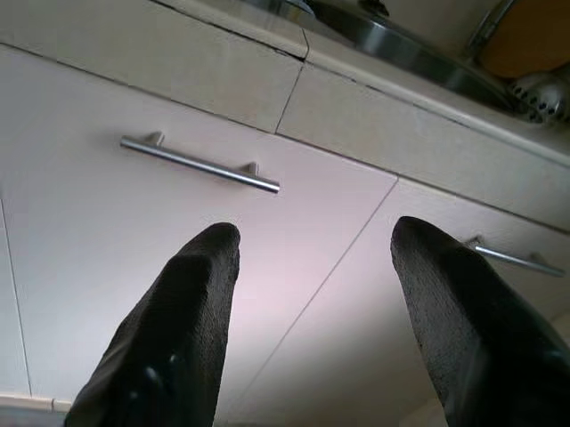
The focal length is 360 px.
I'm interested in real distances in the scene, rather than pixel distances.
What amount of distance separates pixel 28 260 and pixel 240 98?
35.9 centimetres

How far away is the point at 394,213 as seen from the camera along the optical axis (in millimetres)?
413

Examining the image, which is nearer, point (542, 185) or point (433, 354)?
point (433, 354)

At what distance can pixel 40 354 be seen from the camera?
61.3 cm

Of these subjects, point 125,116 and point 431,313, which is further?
point 125,116

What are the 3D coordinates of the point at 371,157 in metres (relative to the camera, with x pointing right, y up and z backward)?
(0.087, 0.050, -0.360)

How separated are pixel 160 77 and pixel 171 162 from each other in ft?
0.239

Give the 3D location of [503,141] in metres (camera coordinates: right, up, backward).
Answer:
(0.216, 0.065, -0.352)

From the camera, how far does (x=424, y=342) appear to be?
0.084 m

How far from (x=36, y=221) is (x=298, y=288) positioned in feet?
1.096

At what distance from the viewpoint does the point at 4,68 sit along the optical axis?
0.971ft

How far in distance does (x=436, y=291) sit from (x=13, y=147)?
1.340 feet

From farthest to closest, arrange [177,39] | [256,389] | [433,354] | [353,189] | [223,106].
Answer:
1. [256,389]
2. [353,189]
3. [223,106]
4. [177,39]
5. [433,354]

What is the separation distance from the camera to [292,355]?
62.3 cm

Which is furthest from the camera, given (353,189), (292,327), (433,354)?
(292,327)

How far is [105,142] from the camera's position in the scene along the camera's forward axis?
1.125ft

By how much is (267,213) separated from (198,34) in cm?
19.8

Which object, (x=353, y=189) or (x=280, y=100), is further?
(x=353, y=189)

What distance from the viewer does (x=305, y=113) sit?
0.326 metres

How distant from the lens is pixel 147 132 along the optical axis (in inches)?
13.28

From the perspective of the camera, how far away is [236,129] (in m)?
0.336

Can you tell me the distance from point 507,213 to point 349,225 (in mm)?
185

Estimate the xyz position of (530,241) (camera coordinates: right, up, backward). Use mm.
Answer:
(309, -43, -448)
